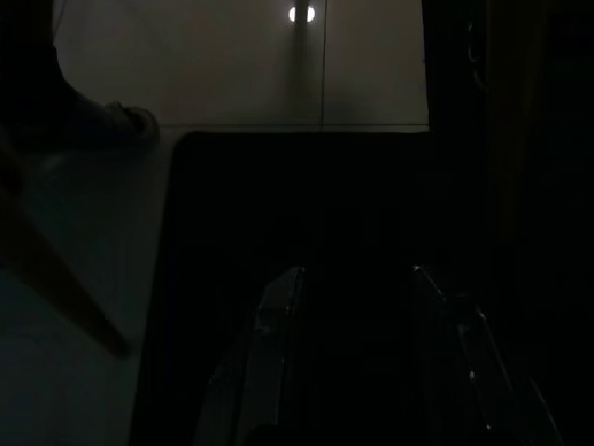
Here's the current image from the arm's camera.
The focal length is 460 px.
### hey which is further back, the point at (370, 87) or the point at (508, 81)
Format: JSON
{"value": "point at (370, 87)"}

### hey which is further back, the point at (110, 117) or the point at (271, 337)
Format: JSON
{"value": "point at (110, 117)"}

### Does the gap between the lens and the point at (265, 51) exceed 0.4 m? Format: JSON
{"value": true}

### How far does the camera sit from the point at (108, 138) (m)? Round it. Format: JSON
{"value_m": 0.89}

